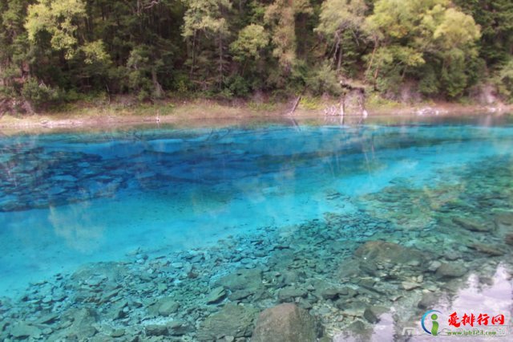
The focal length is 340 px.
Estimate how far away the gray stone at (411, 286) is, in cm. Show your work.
Edge pixels: (401, 285), (420, 285)
Actual size ≈ 29.6 cm
Size in pixels = 420 − 401 = 19 px
Distance = focal length × actual size ÷ size in pixels = 340 × 29.6 ÷ 19 = 529.7 cm
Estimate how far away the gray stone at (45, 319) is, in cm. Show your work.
Edge pixels: (36, 322), (57, 314)
Actual size ≈ 32.3 cm
Size in pixels = √((57 − 36)² + (322 − 314)²) = 22 px
Distance = focal length × actual size ÷ size in pixels = 340 × 32.3 ÷ 22 = 499.2 cm
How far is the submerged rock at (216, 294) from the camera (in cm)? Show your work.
Edge pixels: (206, 301), (226, 289)
Actual size ≈ 35.4 cm
Size in pixels = √((226 − 206)² + (301 − 289)²) = 23 px
Distance = focal length × actual size ÷ size in pixels = 340 × 35.4 ÷ 23 = 523.3 cm
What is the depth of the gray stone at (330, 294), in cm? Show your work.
Edge pixels: (321, 294), (339, 294)
Actual size ≈ 27.5 cm
Size in pixels = 339 − 321 = 18 px
Distance = focal length × actual size ÷ size in pixels = 340 × 27.5 ÷ 18 = 519.4 cm
